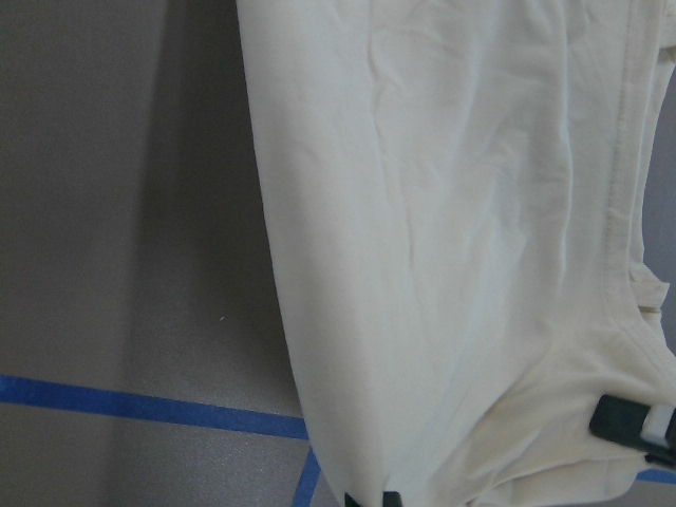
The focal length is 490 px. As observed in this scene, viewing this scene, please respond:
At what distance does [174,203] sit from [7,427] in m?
0.11

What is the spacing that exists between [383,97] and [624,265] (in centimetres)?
20.7

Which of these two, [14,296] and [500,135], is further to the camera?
[500,135]

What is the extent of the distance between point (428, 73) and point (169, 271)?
0.505 feet

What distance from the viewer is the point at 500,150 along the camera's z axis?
269 millimetres

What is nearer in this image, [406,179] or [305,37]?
[305,37]

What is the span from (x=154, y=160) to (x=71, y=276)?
55mm

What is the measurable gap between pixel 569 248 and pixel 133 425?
0.842 ft

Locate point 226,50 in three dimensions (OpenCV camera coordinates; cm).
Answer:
(-4.7, -8.6, 20.4)

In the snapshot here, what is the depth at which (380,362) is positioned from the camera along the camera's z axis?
0.696ft

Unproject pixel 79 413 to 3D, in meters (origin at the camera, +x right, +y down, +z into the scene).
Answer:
(-0.104, 0.063, 0.197)

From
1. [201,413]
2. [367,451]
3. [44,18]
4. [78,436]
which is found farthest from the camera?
[201,413]

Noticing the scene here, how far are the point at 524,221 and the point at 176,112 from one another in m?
0.19

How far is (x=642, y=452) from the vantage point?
0.29 meters

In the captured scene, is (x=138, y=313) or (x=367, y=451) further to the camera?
(x=138, y=313)

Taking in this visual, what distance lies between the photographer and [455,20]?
0.24m

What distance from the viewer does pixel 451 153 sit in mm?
254

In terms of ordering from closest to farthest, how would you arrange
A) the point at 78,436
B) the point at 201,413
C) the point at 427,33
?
the point at 78,436, the point at 201,413, the point at 427,33

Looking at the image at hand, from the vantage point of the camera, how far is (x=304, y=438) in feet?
0.80

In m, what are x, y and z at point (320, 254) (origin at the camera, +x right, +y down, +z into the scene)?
(-0.006, -0.001, 0.162)

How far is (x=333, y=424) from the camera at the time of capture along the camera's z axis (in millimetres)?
146

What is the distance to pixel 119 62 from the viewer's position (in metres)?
0.19

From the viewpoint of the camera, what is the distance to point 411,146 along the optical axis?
9.46 inches
